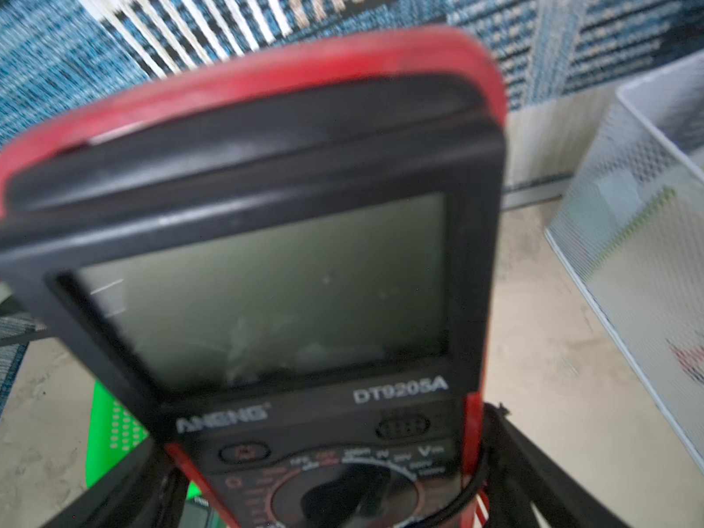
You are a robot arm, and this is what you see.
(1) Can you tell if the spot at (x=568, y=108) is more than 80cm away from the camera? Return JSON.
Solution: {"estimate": false}
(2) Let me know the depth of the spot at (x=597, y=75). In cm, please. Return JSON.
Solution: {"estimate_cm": 29.7}
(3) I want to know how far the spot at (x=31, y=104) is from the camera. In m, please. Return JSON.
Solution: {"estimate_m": 0.264}
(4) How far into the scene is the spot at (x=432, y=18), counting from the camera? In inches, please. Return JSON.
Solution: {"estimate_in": 9.6}
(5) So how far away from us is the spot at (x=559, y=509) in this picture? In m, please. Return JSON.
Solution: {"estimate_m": 0.066}
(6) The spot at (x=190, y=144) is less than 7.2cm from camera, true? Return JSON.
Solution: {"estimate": true}
